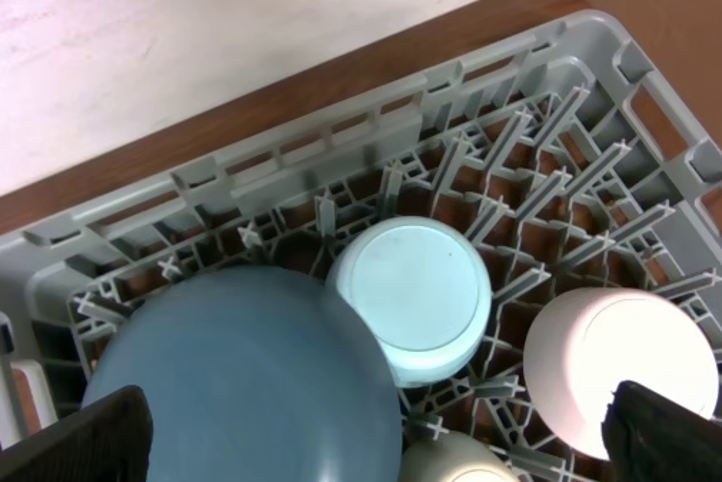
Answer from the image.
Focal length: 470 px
Which is nearer the fingertip pads, the grey rack at (275, 159) or the dark-blue dish at (248, 402)? The dark-blue dish
